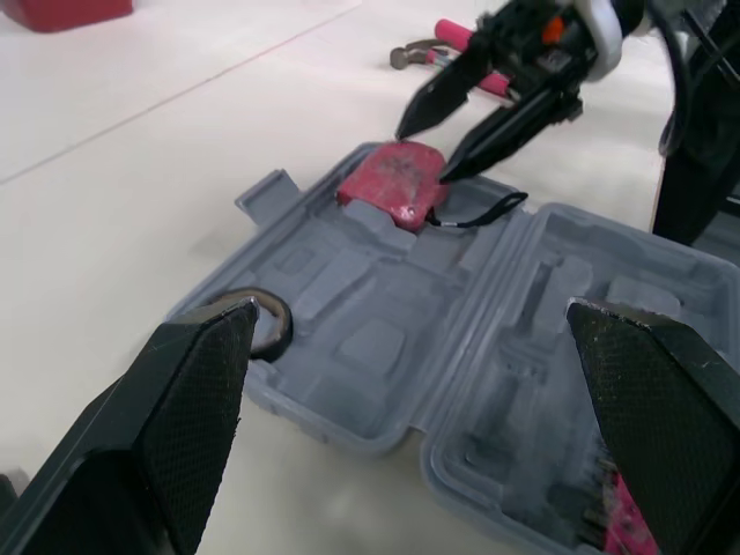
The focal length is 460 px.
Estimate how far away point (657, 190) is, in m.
0.337
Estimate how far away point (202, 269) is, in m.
0.245
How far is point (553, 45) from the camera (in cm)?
23.1
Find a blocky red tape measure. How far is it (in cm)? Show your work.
Position in the image: (393, 186)
Edges: (360, 164), (444, 198)
Size in the image = √((444 − 360)² + (198 − 164)²) = 91 px
True size ≈ 5.9 cm
Distance from the camera = focal length × true size / size in the image = 460 × 5.9 / 91 = 29.8 cm
